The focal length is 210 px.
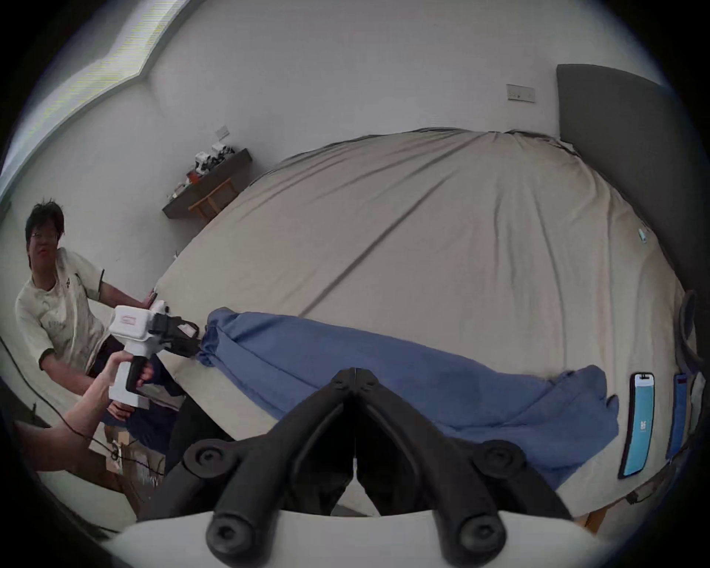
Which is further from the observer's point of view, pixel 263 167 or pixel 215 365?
pixel 263 167

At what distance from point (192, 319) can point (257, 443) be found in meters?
0.573

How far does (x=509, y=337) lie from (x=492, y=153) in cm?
75.8

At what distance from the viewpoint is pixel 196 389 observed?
29.5cm

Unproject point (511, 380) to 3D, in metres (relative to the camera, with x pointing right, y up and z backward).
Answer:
(0.177, -0.108, -0.179)

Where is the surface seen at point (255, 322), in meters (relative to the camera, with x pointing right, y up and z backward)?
(-0.170, -0.065, -0.331)

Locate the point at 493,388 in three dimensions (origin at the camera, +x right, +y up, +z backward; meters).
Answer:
(0.153, -0.114, -0.182)

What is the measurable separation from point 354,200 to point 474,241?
35.3 centimetres

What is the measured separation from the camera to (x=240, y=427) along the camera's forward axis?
0.234 metres

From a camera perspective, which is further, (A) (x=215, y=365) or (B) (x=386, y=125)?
(B) (x=386, y=125)

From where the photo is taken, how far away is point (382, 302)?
32.2 centimetres

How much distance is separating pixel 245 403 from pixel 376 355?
8.43 inches

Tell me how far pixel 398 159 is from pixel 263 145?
1.277m

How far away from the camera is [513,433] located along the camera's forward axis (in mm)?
144

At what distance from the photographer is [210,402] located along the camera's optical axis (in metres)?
0.272

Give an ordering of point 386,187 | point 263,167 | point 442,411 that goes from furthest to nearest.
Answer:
point 263,167
point 386,187
point 442,411

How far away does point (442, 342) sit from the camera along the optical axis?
0.252m

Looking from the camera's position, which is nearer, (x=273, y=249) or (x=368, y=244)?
(x=368, y=244)

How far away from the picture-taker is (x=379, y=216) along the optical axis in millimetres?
477

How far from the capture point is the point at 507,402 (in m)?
0.166

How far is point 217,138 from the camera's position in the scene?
1.339m

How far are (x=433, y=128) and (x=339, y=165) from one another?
66.8cm

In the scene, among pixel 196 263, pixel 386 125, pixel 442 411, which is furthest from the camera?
pixel 386 125
